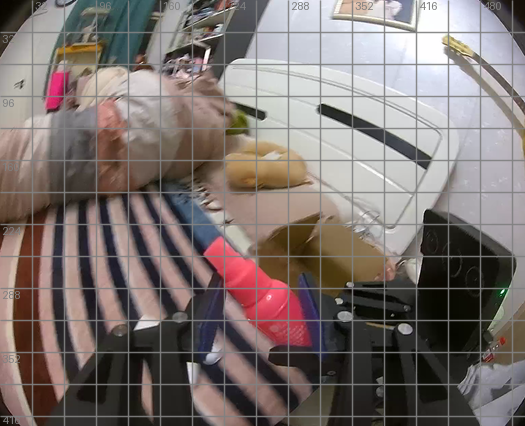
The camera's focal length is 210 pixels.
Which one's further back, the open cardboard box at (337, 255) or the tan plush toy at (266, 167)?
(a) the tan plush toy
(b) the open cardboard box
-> (a)
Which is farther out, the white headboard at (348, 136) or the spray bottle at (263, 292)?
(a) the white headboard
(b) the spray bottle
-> (a)
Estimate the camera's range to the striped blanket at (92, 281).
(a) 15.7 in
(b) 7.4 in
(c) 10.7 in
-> (c)
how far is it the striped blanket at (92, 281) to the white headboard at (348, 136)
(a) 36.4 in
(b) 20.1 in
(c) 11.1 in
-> (a)
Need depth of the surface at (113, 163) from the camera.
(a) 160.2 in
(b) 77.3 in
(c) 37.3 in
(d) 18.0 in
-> (d)
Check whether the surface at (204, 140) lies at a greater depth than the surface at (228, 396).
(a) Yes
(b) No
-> (a)
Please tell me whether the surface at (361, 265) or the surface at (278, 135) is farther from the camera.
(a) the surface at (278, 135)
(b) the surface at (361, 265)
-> (a)
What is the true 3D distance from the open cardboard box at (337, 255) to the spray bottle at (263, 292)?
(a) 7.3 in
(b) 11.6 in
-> (b)
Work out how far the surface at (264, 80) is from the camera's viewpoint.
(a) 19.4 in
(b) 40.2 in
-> (b)
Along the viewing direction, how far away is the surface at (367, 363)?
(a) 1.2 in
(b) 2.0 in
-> (b)
